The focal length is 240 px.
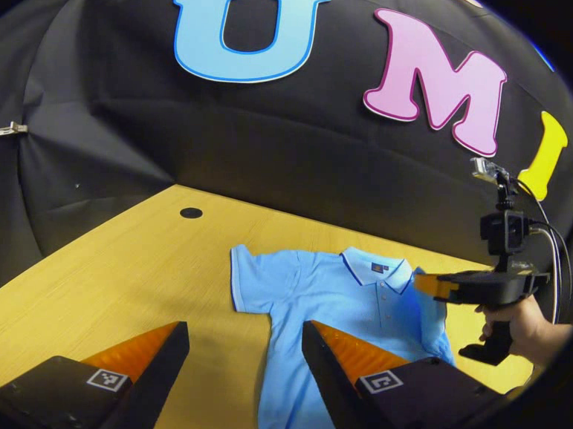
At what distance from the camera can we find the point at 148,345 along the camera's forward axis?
3.75 inches

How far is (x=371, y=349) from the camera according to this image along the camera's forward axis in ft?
0.344

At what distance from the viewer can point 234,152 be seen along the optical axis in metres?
0.508

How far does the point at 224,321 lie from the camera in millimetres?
266

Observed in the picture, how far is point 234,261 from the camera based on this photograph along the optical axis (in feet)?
1.263

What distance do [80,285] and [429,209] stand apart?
0.704 meters

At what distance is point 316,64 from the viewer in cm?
35.8

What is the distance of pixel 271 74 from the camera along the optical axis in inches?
14.76

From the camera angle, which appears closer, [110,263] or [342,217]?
[110,263]

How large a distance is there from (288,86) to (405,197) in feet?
1.184

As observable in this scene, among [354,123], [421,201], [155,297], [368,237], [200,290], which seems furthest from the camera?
[368,237]

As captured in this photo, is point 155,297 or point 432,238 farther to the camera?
point 432,238

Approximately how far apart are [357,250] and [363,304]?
175 millimetres

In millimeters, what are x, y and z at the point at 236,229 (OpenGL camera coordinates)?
(-100, -35, -476)

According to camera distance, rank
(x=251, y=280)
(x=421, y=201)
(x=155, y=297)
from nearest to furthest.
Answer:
(x=155, y=297) → (x=251, y=280) → (x=421, y=201)

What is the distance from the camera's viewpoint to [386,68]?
339 mm

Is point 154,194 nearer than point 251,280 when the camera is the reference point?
No

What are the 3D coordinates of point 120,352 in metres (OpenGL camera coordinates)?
(-0.081, -0.081, -0.080)

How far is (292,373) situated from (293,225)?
1.232 feet

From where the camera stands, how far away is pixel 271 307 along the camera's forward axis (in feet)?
1.008

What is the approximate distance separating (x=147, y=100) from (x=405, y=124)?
1.824ft

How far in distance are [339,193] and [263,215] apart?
183 millimetres

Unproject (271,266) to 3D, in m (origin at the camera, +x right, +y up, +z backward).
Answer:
(-0.025, -0.104, -0.411)
